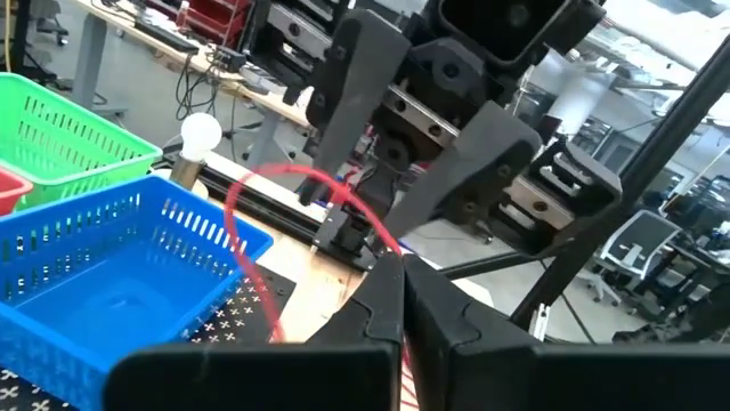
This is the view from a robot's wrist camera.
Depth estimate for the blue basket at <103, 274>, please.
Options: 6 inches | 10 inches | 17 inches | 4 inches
10 inches
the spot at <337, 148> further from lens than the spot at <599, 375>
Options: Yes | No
Yes
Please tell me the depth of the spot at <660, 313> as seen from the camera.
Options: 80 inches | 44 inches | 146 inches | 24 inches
146 inches
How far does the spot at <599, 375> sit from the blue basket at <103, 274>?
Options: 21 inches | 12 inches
12 inches
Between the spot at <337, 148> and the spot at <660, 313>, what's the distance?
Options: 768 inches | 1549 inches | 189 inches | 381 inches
189 inches
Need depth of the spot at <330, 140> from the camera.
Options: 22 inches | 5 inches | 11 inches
5 inches
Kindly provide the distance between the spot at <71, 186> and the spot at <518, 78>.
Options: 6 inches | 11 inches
11 inches
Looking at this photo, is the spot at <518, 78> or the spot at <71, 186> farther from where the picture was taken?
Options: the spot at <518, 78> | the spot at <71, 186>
the spot at <71, 186>
